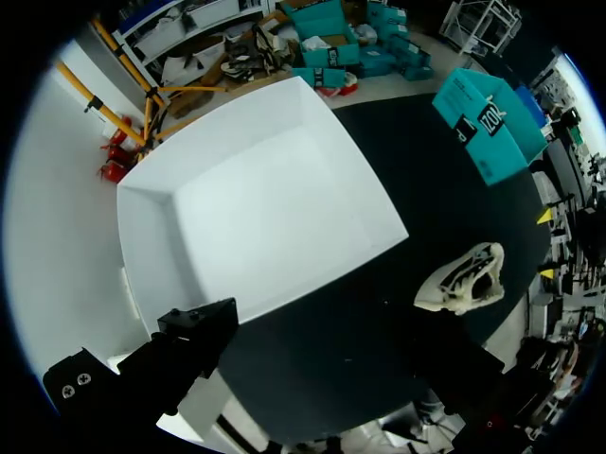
> distance camera the surface at <391, 362>
A) 20 inches
B) 12 inches
C) 31 inches
D) 8 inches
B
> Is the separation between the surface at <184, 207> and the camera under 20 inches?
A) Yes
B) No
A
> Estimate the distance from the camera to the surface at <255, 173>.
A) 15 inches
B) 9 inches
A
> Camera distance of the surface at <189, 158>?
A) 7 inches
B) 4 inches
C) 12 inches
D) 22 inches
C
> If I drew a straight line from the surface at <352, 255> to the surface at <184, 207>, how long would it be?
A) 3 inches
B) 6 inches
C) 14 inches
D) 1 inch
C
> I'd like the distance from the camera to the surface at <210, 278>.
A) 7 inches
B) 13 inches
B
> The surface at <352, 255> — depth?
A) 22 inches
B) 13 inches
B
